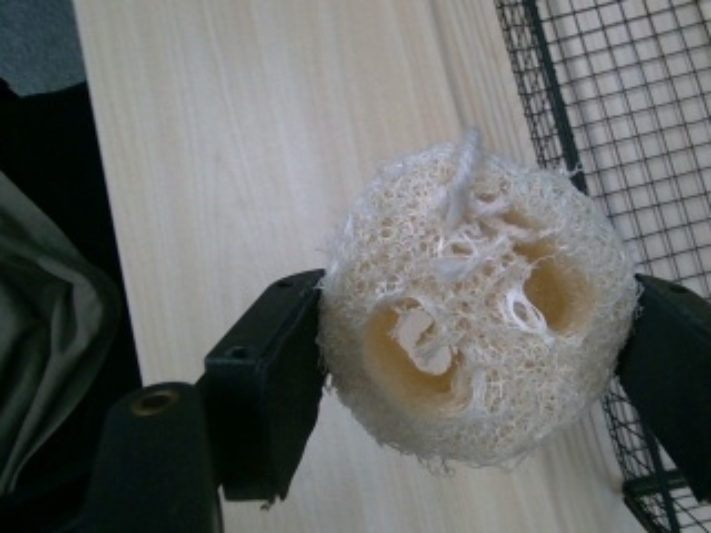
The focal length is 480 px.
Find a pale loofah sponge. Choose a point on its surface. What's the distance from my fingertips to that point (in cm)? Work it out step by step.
Where the fingertips would meet: at (464, 294), depth: about 11.2 cm
Pale loofah sponge: at (481, 292), depth: about 7.5 cm
Ahead = object depth - fingertip depth = 7.5 - 11.2 = -3.7 cm
Right of the fingertips: about 0.0 cm
Down from the fingertips: about -0.2 cm
Total distance = sqrt(ahead^2 + right^2 + down^2) = sqrt((-3.7)^2 + 0.0^2 + (-0.2)^2) = 3.7 cm
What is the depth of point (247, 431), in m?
0.07
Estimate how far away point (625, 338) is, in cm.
8.5
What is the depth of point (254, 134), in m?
0.28
